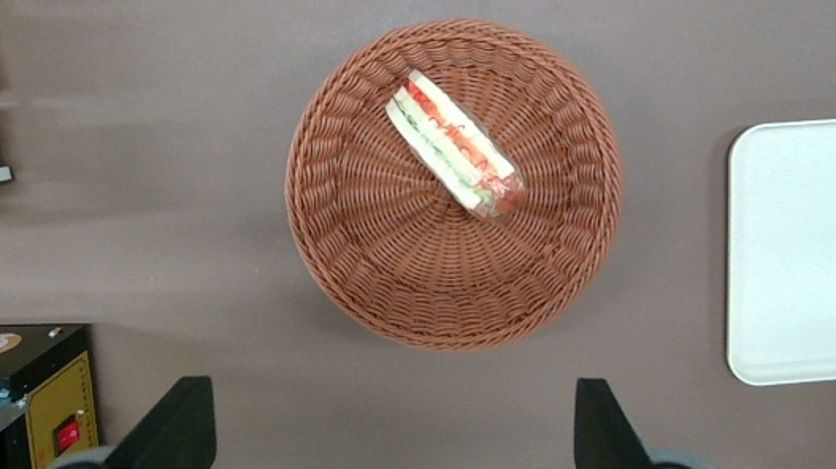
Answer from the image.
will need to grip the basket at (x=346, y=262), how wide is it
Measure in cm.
The basket at (x=346, y=262): about 29.3 centimetres.
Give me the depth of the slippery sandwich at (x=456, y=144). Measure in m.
Around 0.485 metres.
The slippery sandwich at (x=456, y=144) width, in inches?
Looks like 2.0 inches.
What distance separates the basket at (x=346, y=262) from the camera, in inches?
It's 22.7 inches away.
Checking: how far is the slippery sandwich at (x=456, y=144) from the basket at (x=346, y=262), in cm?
Close to 17.0 centimetres.
